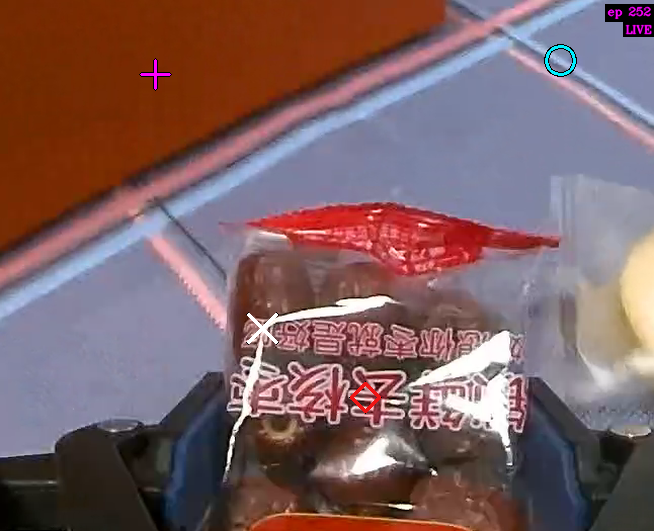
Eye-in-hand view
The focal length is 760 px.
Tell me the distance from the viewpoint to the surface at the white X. approx. 0.146 m
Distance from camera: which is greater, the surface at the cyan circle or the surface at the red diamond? the surface at the cyan circle
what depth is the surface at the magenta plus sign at approx. 0.205 m
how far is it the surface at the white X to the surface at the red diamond approx. 0.025 m
